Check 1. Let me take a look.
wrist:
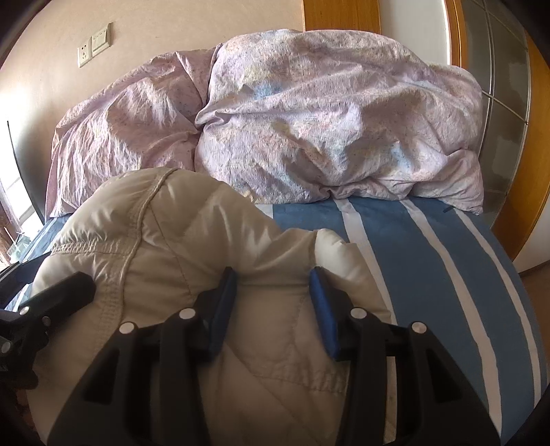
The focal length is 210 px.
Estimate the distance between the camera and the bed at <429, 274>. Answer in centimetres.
approximately 20.8 cm
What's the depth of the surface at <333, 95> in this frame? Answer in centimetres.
approximately 25.3 cm
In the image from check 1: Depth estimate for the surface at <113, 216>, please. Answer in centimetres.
approximately 10.0 cm
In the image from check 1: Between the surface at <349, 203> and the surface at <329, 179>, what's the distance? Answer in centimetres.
approximately 5.3 cm
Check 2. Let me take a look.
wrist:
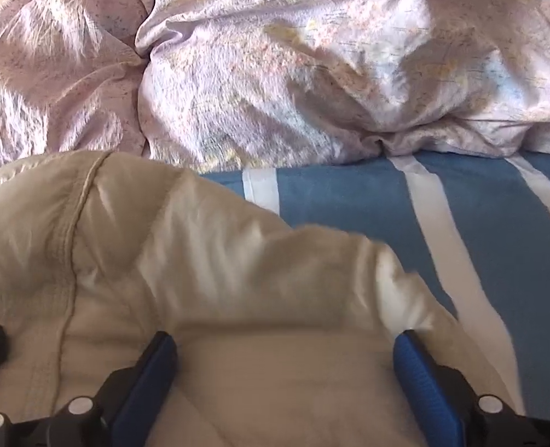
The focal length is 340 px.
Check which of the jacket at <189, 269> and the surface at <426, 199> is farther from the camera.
the surface at <426, 199>
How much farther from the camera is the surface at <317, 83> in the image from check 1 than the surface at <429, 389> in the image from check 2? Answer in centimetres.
17.9 cm
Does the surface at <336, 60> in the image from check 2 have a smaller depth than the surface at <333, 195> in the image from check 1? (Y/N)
Y
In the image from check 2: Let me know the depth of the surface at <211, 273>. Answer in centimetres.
approximately 12.2 cm
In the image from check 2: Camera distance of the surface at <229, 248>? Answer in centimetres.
approximately 12.3 cm
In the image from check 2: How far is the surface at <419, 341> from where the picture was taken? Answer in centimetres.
approximately 9.8 cm
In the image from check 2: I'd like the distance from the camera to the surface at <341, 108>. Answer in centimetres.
approximately 26.6 cm
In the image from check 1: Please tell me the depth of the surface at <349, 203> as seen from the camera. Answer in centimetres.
approximately 33.2 cm
